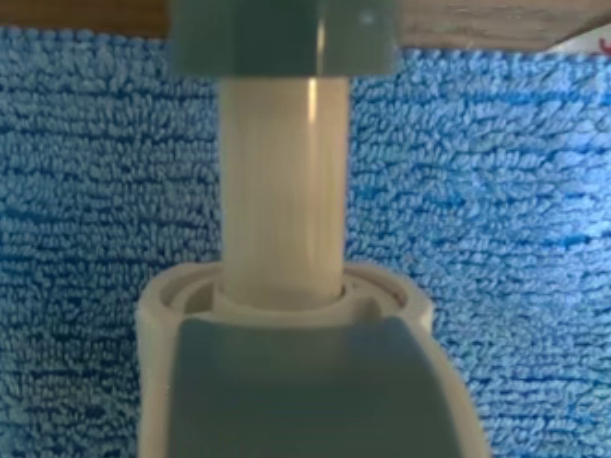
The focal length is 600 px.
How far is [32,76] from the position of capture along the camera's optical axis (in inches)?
3.90

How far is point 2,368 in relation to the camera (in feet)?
0.352

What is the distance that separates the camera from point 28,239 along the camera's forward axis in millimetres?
104

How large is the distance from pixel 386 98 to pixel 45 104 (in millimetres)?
58

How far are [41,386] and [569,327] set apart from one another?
9.8 centimetres

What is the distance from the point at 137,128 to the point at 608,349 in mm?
93

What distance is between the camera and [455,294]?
0.109 m

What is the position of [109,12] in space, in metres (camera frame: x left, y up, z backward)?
(0.033, 0.037, -0.099)

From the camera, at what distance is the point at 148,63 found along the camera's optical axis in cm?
10.0

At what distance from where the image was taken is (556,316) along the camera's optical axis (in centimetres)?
11.1

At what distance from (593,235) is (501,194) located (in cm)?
1.8

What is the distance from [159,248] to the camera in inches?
4.15

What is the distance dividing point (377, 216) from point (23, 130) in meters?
0.064

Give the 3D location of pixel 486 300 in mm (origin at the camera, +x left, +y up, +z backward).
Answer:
(-32, -13, -110)

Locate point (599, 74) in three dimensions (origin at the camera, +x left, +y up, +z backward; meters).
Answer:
(-0.048, 0.025, -0.103)

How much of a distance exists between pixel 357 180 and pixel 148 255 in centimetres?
3.9

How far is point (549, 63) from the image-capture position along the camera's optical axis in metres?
0.103

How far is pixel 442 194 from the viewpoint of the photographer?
0.106m
